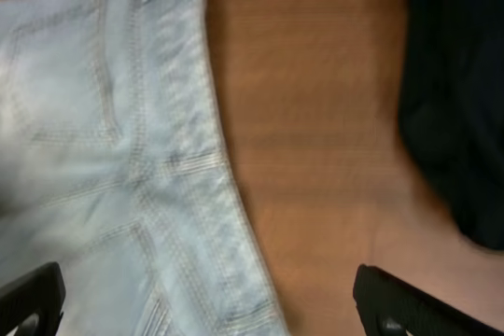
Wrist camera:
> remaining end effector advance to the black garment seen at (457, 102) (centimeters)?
Around 13.1 centimeters
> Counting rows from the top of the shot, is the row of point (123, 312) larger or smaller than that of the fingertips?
Larger
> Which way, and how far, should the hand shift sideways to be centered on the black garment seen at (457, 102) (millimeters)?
Right: 162 millimeters
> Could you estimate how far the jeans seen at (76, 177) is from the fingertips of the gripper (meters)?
Around 0.265 meters
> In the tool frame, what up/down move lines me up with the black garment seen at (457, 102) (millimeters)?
Up: 27 millimeters
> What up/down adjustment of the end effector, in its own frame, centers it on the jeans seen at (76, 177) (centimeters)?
Down: 7.0 centimeters
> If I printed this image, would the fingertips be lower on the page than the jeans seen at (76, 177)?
Yes
